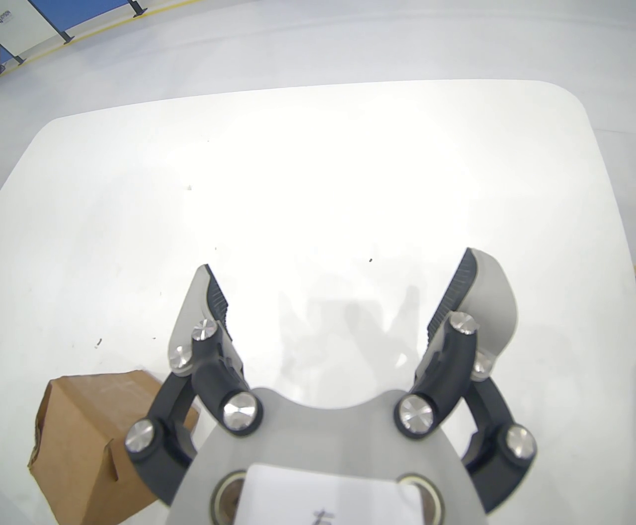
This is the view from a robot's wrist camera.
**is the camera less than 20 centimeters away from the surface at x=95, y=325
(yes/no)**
No.

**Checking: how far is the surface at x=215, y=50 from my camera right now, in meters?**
1.681 meters.

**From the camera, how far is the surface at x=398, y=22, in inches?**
57.5 inches.

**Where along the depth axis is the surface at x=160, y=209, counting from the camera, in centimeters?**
30.4 centimeters.

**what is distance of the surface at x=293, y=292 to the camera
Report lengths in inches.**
9.1 inches.

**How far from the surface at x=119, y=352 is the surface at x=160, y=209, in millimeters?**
177 millimeters.

